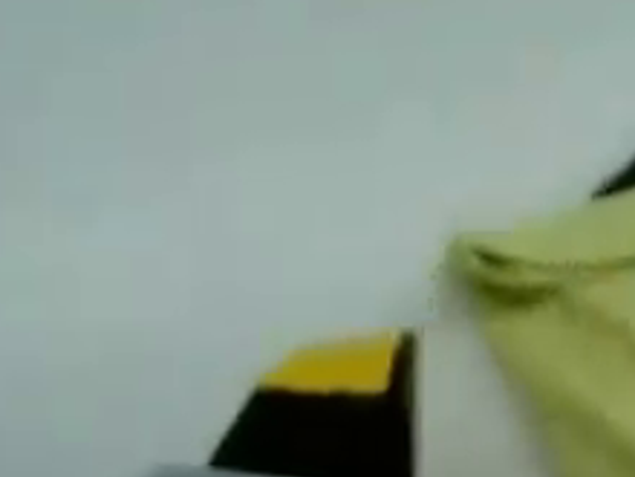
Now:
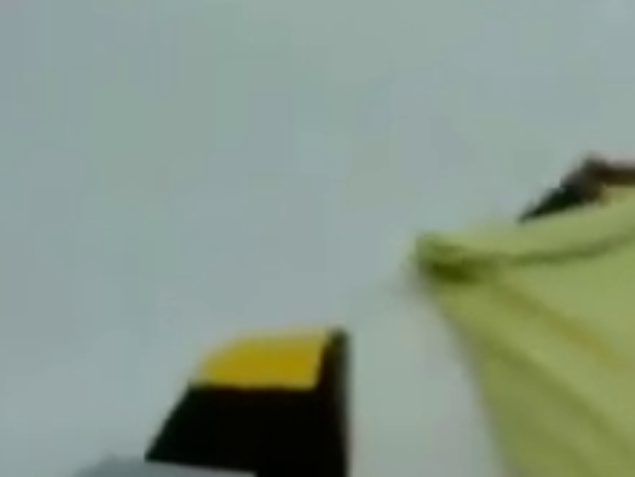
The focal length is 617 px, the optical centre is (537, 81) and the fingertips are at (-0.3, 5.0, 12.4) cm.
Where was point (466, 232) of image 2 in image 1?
[522, 223]
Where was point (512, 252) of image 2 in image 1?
[591, 262]
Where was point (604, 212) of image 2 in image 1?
out of view
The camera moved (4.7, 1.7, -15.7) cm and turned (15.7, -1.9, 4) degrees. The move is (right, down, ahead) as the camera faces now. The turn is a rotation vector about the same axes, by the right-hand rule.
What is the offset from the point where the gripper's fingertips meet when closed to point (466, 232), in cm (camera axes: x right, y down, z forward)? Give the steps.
Match in image 1: (522, 223)
Lens distortion: small
With the camera's turn undone = (522, 223) rotated by (-15.7, 1.9, -4) degrees = (559, 418)
Disparity in y = 418 - 232 = 186 px
Pixels from centre = 418 - 81 = 337 px
Depth = (focal length * move down - pixels from centre * move ahead) / disparity = (617 * 1.7 - 337 * (-15.7)) / 186 = (1048.9 - (-5290.9)) / 186 = 6339.8 / 186 = 34.1 cm
Right of the camera ~ -4.1 cm
Down from the camera ~ 8.6 cm
From the fingertips = (right, down, depth) - fingertips = (-4.1, 8.6, 34.1) - (-0.3, 5.0, 12.4) = (-3.8, 3.6, 21.7) cm
Would the fingertips close on that exact spot? no
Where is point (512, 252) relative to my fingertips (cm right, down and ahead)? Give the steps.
Match in image 1: (591, 262)
Lens distortion: small
With the camera's turn undone = (591, 262) rotated by (-15.7, 1.9, -4) degrees = (641, 463)
Disparity in y = 463 - 252 = 211 px
Pixels from centre = 463 - 81 = 382 px
Depth = (focal length * move down - pixels from centre * move ahead) / disparity = (617 * 1.7 - 382 * (-15.7)) / 211 = (1048.9 - (-5997.4)) / 211 = 7046.3 / 211 = 33.4 cm
Right of the camera ~ -1.4 cm
Down from the camera ~ 9.5 cm
From the fingertips = (right, down, depth) - fingertips = (-1.4, 9.5, 33.4) - (-0.3, 5.0, 12.4) = (-1.1, 4.5, 21.0) cm
Would the fingertips close on that exact spot? no
